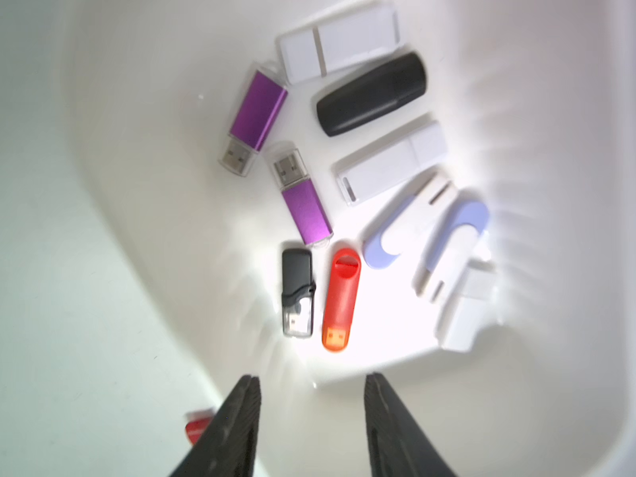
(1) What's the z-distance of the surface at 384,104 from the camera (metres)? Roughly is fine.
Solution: The camera is 0.13 m from the surface at 384,104.
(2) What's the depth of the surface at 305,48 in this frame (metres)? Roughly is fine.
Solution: Somewhere near 0.13 m.
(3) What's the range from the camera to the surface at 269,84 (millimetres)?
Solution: That's 127 mm.
